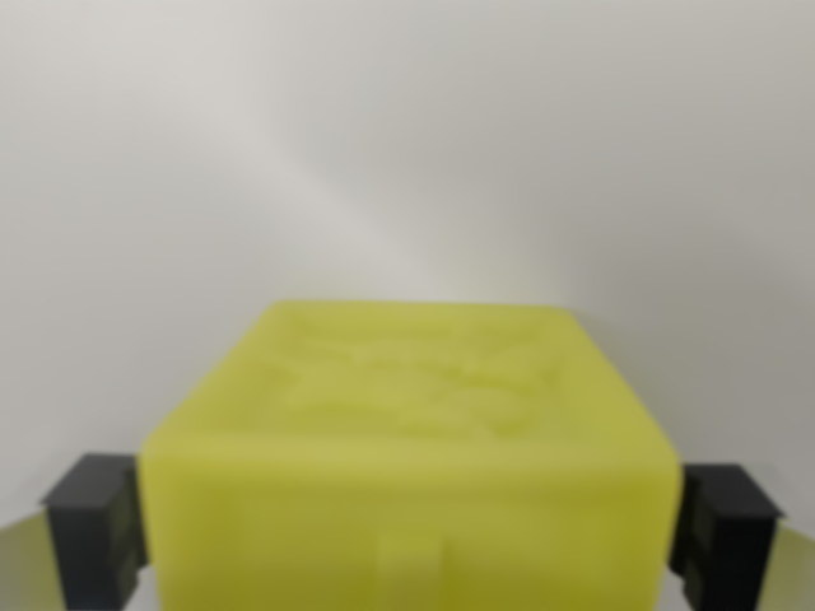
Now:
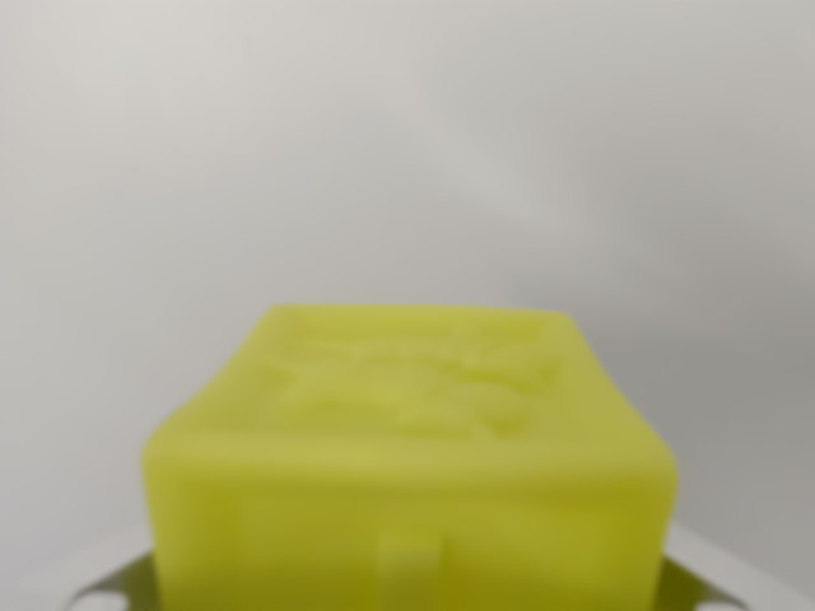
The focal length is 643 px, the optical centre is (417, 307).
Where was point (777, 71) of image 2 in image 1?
out of view
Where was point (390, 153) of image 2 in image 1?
[375, 184]
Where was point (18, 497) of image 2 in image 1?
out of view
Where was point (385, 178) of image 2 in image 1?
[365, 233]
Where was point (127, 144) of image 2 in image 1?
out of view
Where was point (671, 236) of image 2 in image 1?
out of view
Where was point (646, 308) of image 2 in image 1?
out of view
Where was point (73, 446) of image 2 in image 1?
out of view
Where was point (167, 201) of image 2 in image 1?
out of view
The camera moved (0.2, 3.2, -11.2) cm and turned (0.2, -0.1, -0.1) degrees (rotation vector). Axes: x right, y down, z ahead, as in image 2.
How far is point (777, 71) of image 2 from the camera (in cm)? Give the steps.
In image 1: out of view, so can't triangulate
Depth by eye: about 21.8 cm
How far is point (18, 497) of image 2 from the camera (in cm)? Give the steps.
In image 1: out of view, so can't triangulate
Depth by eye: about 25.9 cm
